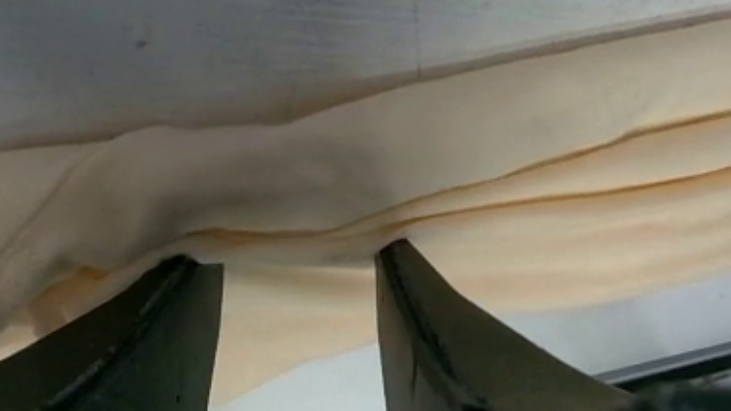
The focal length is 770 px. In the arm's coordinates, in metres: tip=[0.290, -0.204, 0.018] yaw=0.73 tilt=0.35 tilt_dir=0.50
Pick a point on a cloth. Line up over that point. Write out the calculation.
Cloth: pixel (648, 161)
Where the gripper would land: (298, 243)
Offset right in the image ≈ 0.073 m
Offset up in the image ≈ 0.003 m
Image right, in the arm's axes = (cos(yaw), sin(yaw)) = (cos(0.73), sin(0.73)) = (0.745, 0.667)
Image up, in the arm's axes = (-sin(yaw), cos(yaw)) = (-0.667, 0.745)
Move = offset right × image right + offset up × image up = 0.073 × (0.745, 0.667) + 0.003 × (-0.667, 0.745) = (0.052, 0.051) m
New position = tip + move = (0.290, -0.204) + (0.052, 0.051) = (0.342, -0.153) m
Length of the move = √(0.052² + 0.051²) = 0.073 m
Lined up before moving (within 0.02 m)? 0.073 ≥ 0.02, so no
